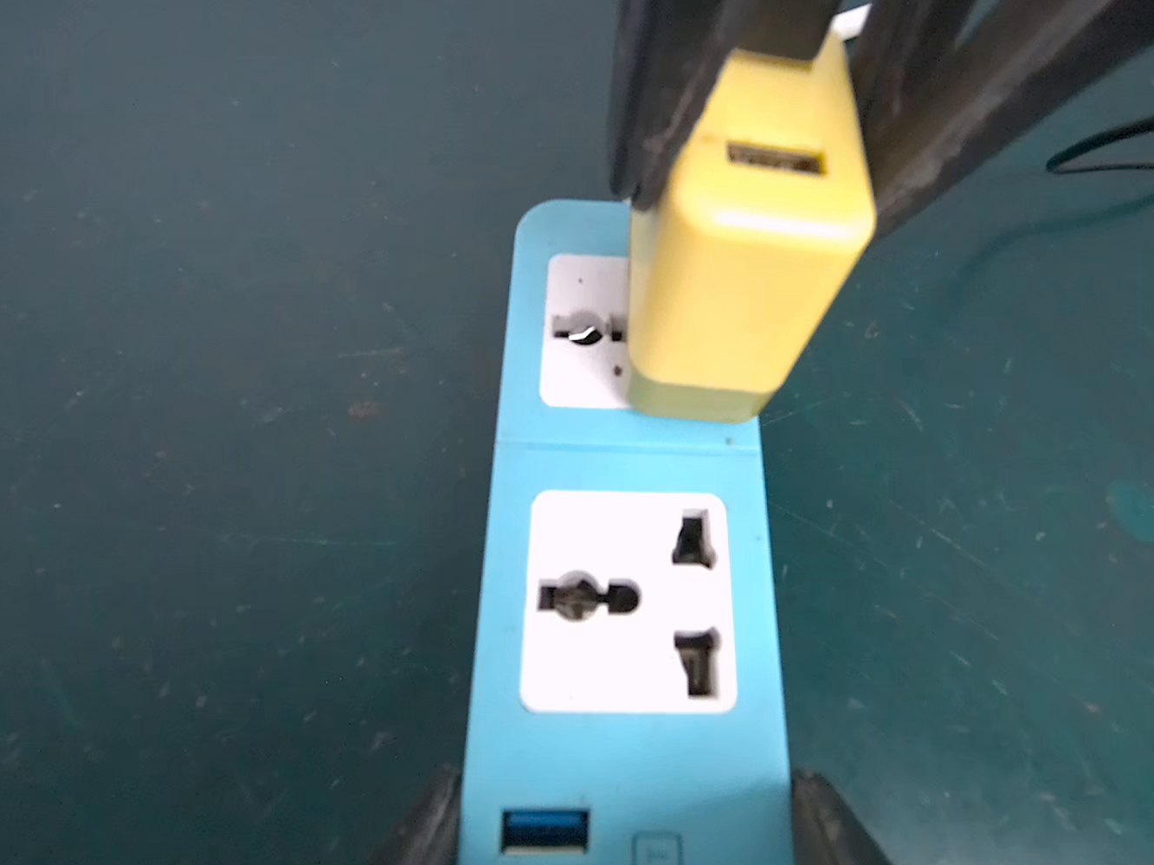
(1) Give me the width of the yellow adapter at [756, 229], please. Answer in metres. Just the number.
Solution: 0.025
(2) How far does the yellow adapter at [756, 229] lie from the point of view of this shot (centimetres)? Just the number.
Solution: 6.7
